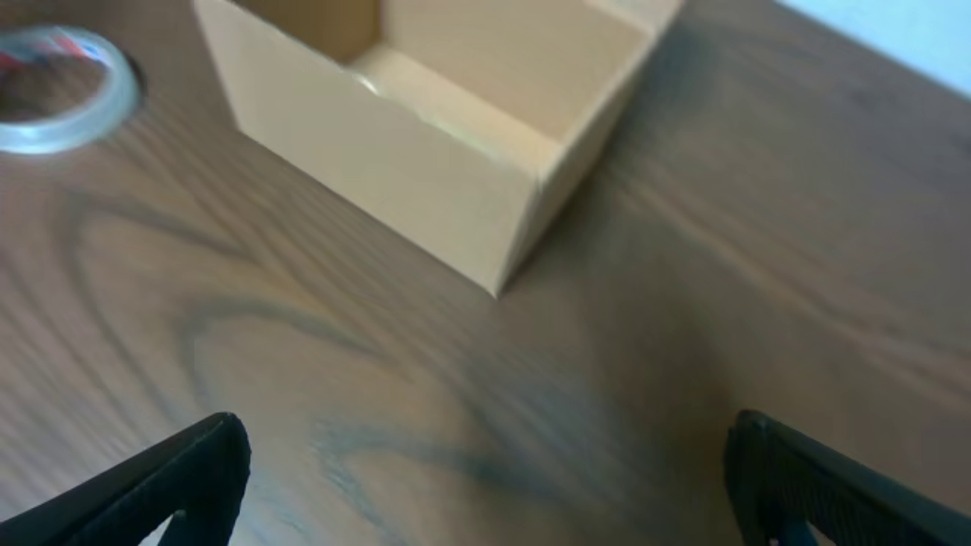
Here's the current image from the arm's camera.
- Horizontally in the photo, is the path from the box seen at (471, 100) to the tape roll seen at (49, 135) to the right or to the left?
(A) right (B) left
- B
- Would the gripper fingertips undershoot the box seen at (471, 100) given a forward move of 0.5 meters?
(A) No (B) Yes
- A
